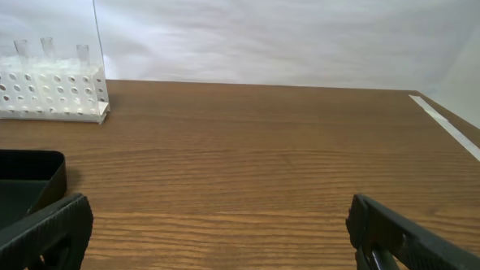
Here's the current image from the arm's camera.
To sit at the horizontal centre of the frame, the white perforated rack at x=40, y=89 should move right.
Increasing the gripper's distance from the black tray at x=13, y=180 requires a lateral move to the right.
In image terms, the vertical direction the white perforated rack at x=40, y=89 must move to reach the black tray at x=13, y=180 is down.
